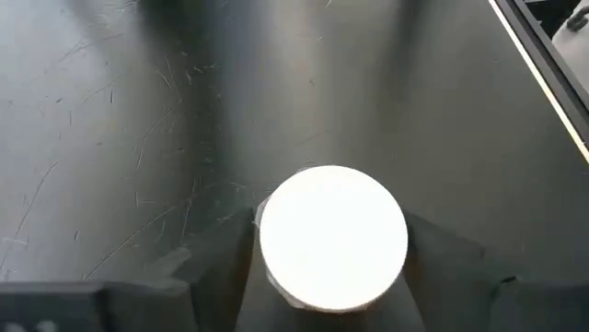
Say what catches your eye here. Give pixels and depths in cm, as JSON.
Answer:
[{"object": "white cap", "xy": [333, 234], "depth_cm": 8.8}]

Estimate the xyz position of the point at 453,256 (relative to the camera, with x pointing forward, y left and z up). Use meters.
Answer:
(0.070, -0.037, -0.021)

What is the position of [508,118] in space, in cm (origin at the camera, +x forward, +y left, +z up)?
(18.3, -13.1, 3.1)

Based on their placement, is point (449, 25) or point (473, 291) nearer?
point (473, 291)

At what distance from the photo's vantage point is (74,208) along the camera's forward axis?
17.4 centimetres

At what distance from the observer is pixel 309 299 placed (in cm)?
8.0

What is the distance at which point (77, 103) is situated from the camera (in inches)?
8.42

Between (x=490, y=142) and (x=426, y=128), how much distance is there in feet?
0.122

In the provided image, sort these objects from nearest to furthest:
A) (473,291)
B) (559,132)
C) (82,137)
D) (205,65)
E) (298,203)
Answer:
(473,291)
(298,203)
(559,132)
(82,137)
(205,65)

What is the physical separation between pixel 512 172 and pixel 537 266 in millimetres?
51

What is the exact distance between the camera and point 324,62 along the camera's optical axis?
216 mm

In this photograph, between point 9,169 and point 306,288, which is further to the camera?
point 9,169

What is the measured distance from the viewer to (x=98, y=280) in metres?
0.153

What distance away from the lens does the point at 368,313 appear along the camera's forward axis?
5.44 inches

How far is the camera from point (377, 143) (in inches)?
7.11

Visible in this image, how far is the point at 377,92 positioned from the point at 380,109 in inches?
0.56

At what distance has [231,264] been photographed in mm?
79

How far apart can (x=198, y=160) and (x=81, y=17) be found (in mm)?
202
